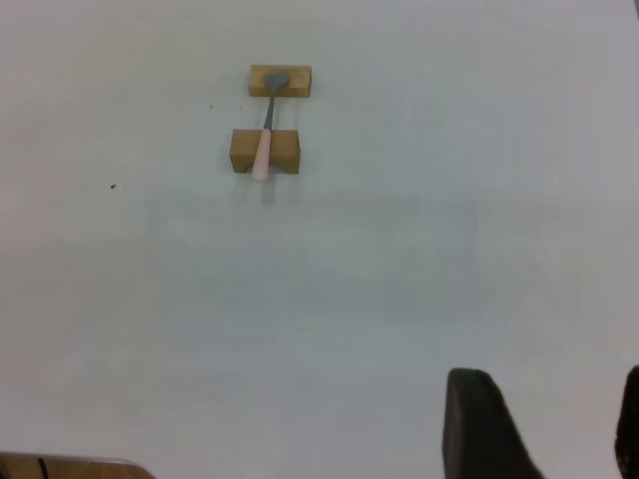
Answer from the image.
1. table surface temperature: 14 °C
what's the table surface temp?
The table surface is at 14 °C.
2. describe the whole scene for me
A pale table takes up most of the view, with a utensil that has a grey head and a pink handle resting across two brown blocks. Dark gripper fingers show at the lower right. Something brown is partly visible at the bottom left corner.
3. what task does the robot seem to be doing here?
Probably picking up the utensil
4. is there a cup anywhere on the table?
No, there's no cup in view.
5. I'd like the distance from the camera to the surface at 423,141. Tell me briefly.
Roughly 58.2cm from the viewpoint.
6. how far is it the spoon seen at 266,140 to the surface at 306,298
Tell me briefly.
approx 15.4cm
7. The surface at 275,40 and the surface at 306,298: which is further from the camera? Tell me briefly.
Looks like the surface at 275,40.
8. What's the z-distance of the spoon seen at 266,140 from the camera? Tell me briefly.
Roughly 55.5cm.
